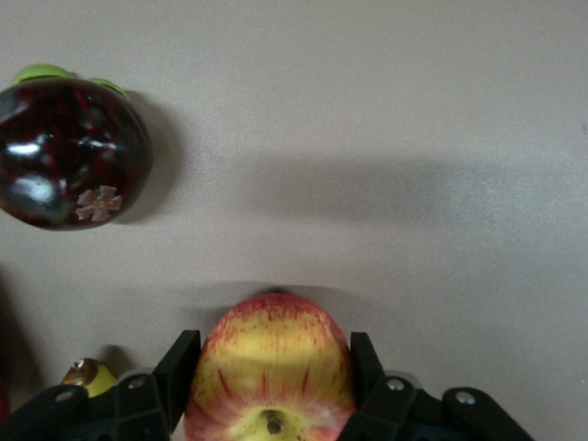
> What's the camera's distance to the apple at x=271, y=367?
Approximately 122 millimetres.
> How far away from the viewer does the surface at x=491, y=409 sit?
About 100 millimetres.
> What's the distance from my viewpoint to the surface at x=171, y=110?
Somewhere near 169 millimetres.
